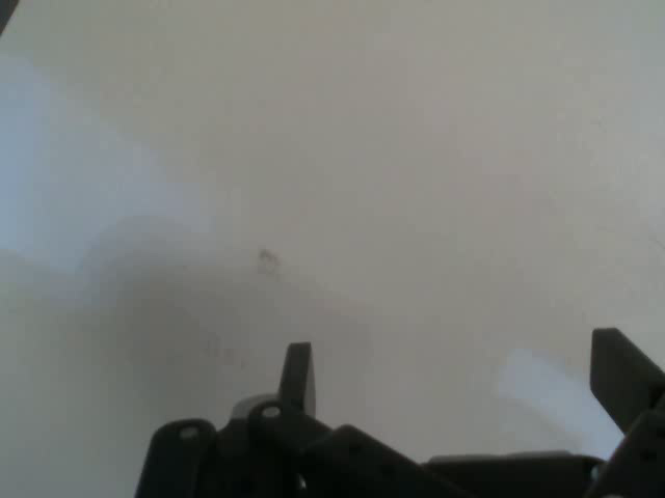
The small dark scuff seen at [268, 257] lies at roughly 0.44 m from the camera.
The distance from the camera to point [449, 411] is 0.43 m.
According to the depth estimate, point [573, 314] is 0.42 m from the camera.
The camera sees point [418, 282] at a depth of 0.43 m.
